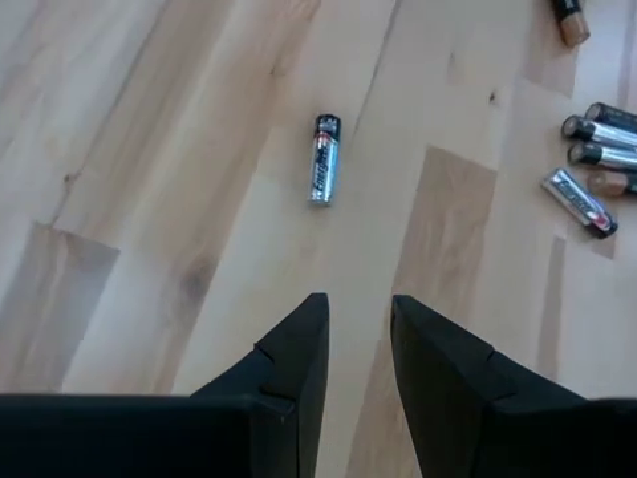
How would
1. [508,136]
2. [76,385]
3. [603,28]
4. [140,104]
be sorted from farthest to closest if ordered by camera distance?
[603,28] → [508,136] → [140,104] → [76,385]

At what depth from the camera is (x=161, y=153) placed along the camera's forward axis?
21.5 centimetres

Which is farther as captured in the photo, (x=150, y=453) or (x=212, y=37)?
(x=212, y=37)

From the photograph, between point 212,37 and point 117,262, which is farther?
point 212,37

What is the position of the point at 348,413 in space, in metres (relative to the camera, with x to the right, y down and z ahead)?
(0.014, 0.084, 0.205)

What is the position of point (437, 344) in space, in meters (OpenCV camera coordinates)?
(0.021, 0.019, 0.076)

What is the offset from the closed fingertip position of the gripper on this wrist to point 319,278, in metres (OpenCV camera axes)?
(-0.010, -0.001, 0.109)

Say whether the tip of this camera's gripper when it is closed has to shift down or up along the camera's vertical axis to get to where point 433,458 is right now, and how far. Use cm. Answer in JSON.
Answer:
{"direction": "down", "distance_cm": 1.9}

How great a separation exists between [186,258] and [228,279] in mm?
23

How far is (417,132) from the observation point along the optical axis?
0.827 ft

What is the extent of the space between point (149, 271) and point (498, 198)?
19.7cm

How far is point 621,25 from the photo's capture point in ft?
1.029

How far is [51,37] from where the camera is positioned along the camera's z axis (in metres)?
0.217

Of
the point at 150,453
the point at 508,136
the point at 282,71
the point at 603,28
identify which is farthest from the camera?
the point at 603,28

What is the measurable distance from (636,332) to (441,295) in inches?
5.09

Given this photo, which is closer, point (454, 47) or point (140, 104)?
point (140, 104)

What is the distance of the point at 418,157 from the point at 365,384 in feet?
0.424

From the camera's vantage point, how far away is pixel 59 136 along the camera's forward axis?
0.206 meters

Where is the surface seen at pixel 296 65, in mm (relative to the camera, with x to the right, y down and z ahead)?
(-12, -98, 245)

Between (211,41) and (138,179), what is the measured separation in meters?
0.088

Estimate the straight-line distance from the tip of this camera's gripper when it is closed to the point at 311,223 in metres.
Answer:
0.119

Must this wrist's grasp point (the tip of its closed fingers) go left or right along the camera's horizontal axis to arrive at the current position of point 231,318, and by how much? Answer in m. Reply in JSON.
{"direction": "left", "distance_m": 0.052}

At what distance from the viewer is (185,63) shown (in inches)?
9.04

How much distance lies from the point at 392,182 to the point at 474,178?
53 millimetres

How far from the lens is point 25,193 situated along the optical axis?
0.645ft

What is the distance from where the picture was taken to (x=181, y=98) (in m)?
0.224

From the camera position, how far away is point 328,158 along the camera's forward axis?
0.222 meters
